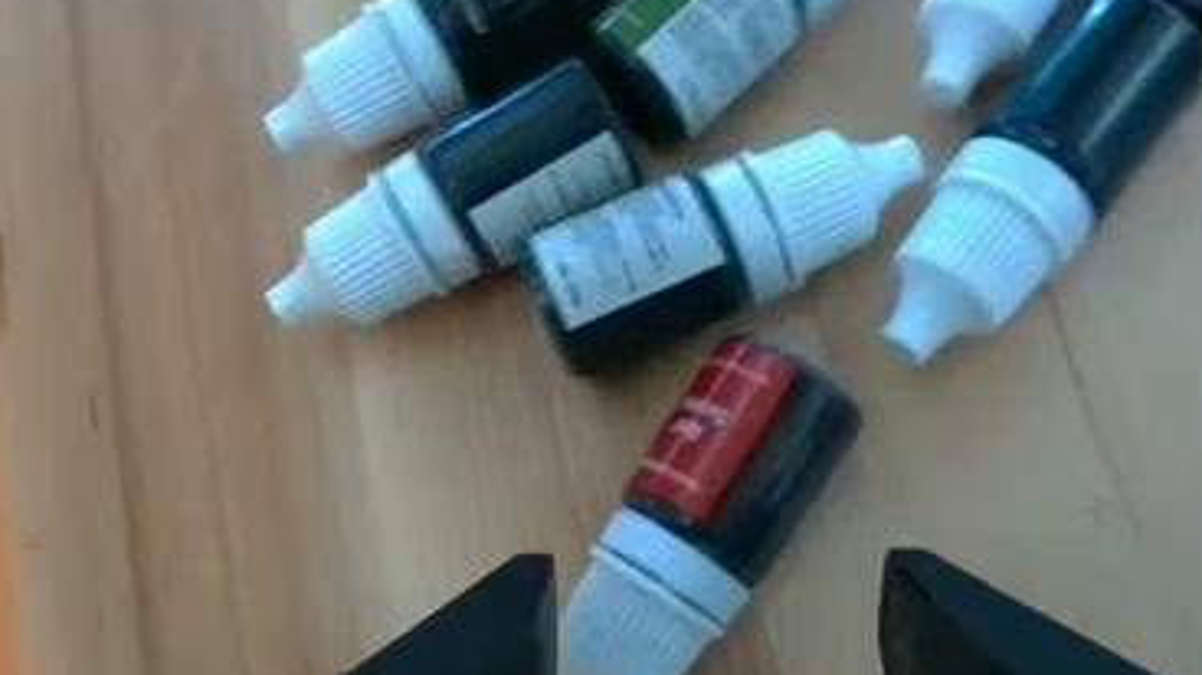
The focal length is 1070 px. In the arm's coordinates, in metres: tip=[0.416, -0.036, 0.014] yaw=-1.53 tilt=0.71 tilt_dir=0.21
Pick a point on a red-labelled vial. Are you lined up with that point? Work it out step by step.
Red-labelled vial: pixel (702, 470)
Where the gripper would land if it went straight down: (727, 606)
Error right in the image ~ -0.001 m
Error up in the image ~ 0.014 m
Image right, in the arm's axes = (cos(yaw), sin(yaw)) = (cos(-1.53), sin(-1.53)) = (0.041, -0.999)
Image up, in the arm's axes = (-sin(yaw), cos(yaw)) = (0.999, 0.041)
Move = error right * image right + error up * image up = -0.001 * (0.041, -0.999) + 0.014 * (0.999, 0.041) = (0.014, 0.002) m
Target = tip + move = (0.416, -0.036) + (0.014, 0.002) = (0.430, -0.034) m
Distance to move = sqrt(0.014**2 + 0.002**2) = 0.014 m
Lined up (within 0.02 m)? 0.014 < 0.02, so yes
